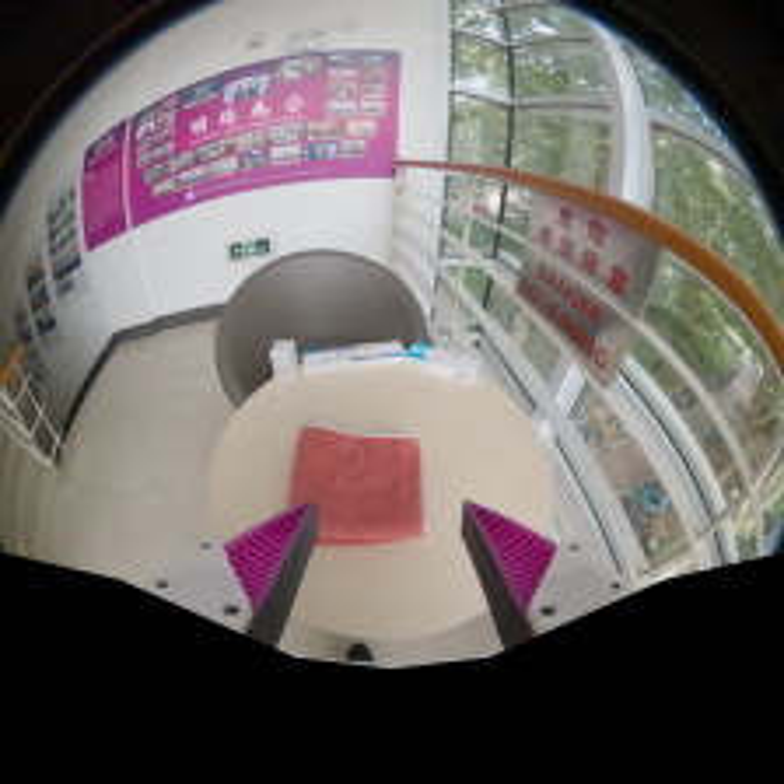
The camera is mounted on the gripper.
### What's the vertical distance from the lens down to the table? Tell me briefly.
The lens's height over the table is 16.8 inches.

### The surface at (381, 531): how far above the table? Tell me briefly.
Measured up from the table, the surface at (381, 531) is at 1.6 inches.

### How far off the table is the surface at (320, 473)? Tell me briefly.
Relative to the table, the height of the surface at (320, 473) is 1.4 inches.

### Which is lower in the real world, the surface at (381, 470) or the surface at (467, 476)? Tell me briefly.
The one that's lower is the surface at (467, 476).

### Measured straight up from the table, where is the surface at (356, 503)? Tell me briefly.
The surface at (356, 503) is 1.5 inches above the table.

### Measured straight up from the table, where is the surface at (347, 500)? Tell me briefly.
Measured up from the table, the surface at (347, 500) is at 1.4 inches.

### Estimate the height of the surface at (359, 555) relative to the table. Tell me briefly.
Relative to the table, the height of the surface at (359, 555) is 0.0 inches.

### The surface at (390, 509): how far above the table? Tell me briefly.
The surface at (390, 509) is 1.6 inches above the table.

